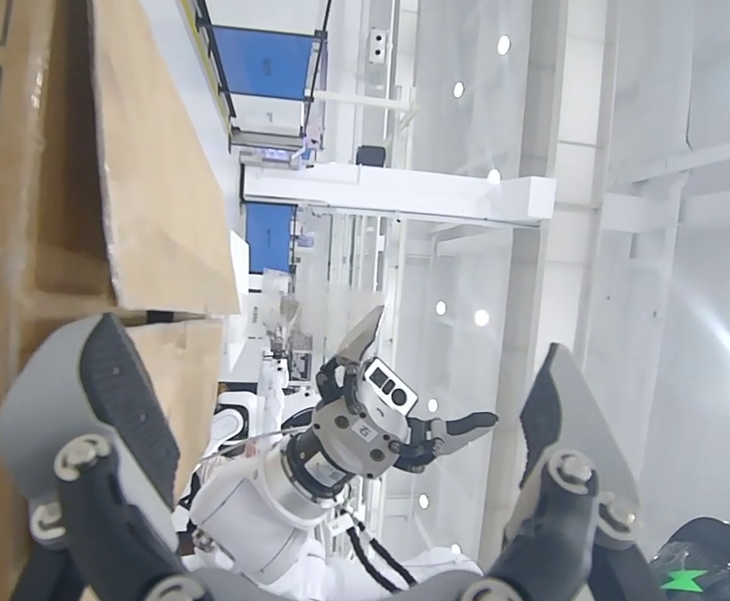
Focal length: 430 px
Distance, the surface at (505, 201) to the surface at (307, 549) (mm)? approx. 8507 millimeters
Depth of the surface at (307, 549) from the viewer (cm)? approx. 38.0 centimeters
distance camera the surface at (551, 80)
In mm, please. approx. 7842 millimeters
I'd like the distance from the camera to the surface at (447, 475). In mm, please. approx. 8712 millimeters
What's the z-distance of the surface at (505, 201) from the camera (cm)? approx. 820.0 centimeters
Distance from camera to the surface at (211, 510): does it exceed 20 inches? no
